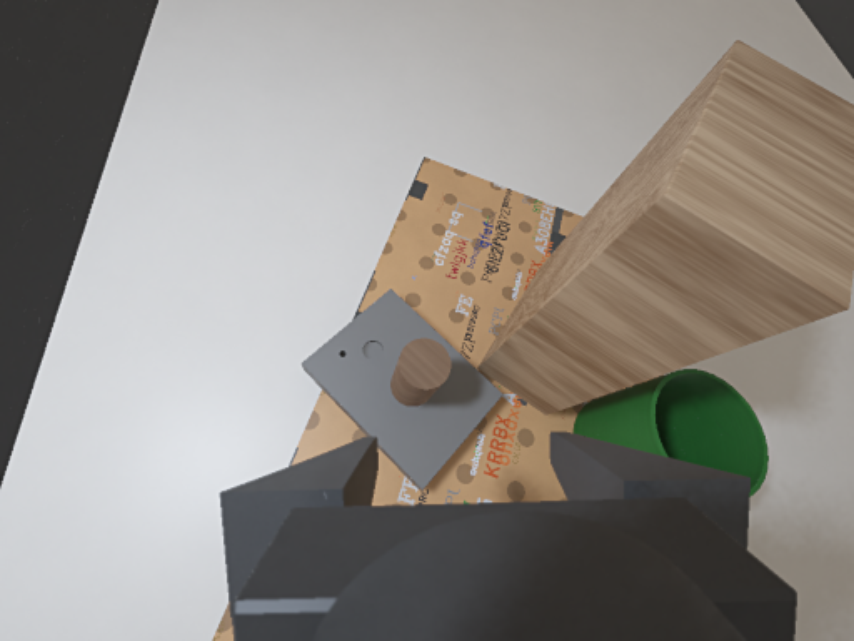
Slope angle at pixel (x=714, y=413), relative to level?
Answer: 90°
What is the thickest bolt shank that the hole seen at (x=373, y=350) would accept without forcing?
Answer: 1.6 centimeters
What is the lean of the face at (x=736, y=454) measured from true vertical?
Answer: 0°
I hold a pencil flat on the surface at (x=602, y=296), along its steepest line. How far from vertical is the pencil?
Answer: 0°
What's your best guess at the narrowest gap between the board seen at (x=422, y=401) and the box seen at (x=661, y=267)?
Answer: 0.9 centimeters
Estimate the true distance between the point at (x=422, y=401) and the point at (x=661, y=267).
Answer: 17.0 centimeters
